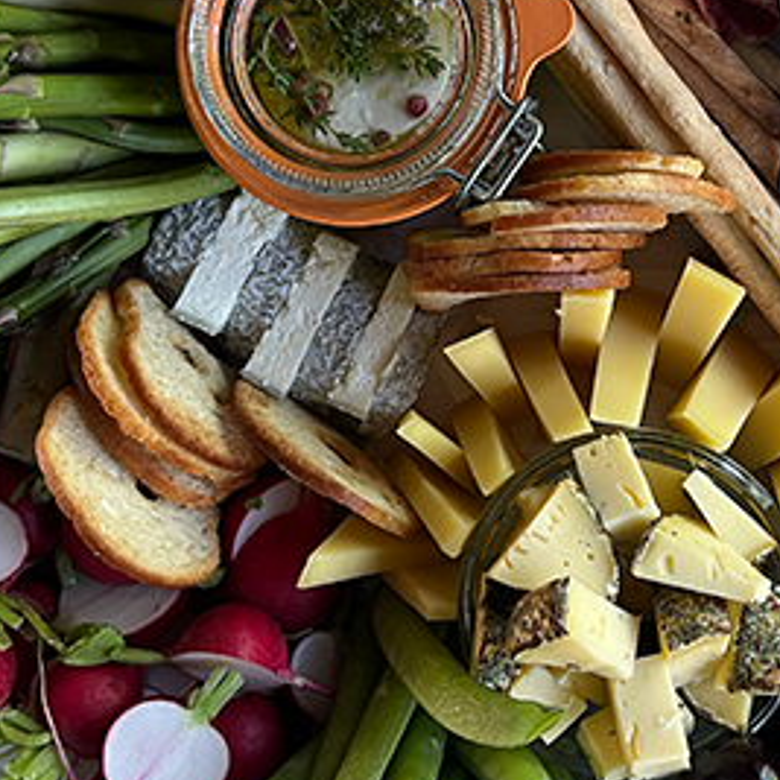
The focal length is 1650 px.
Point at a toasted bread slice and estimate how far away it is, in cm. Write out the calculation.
Position in the image: (121, 506)
Edges: (39, 430), (203, 579)
Size in the image = √((203 − 39)² + (579 − 430)²) = 222 px
True size ≈ 5.5 cm
Depth = focal length × true size ÷ size in the image = 1650 × 5.5 ÷ 222 = 40.9 cm
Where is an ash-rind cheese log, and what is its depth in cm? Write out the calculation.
Position in the image: (296, 308)
Edges: (159, 223), (422, 387)
Size in the image = √((422 − 159)² + (387 − 223)²) = 310 px
True size ≈ 7.8 cm
Depth = focal length × true size ÷ size in the image = 1650 × 7.8 ÷ 310 = 41.5 cm
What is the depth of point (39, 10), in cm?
40.5
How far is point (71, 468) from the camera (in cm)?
40.0
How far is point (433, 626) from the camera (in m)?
0.42
